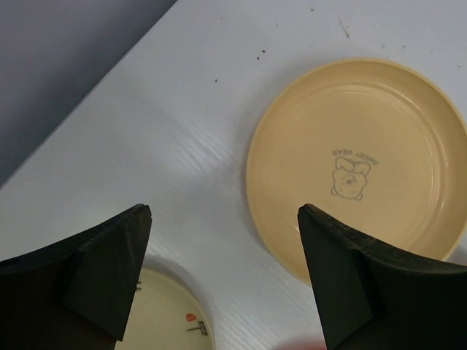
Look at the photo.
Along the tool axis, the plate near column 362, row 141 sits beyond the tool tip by 4.1 inches.
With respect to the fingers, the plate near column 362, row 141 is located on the right.
